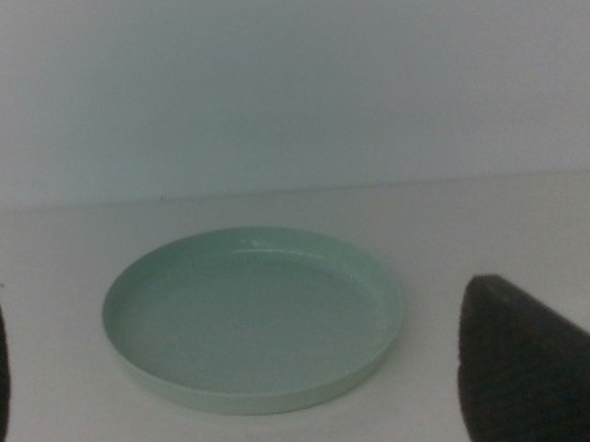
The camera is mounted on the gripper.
> Where does the mint green bowl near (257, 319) sit laterally compared with the fingertips?
Options: 0.025 m left | 0.025 m right
0.025 m right
> How much distance separates the camera from the mint green bowl?
Options: 0.124 m | 0.467 m | 0.193 m | 0.300 m
0.467 m
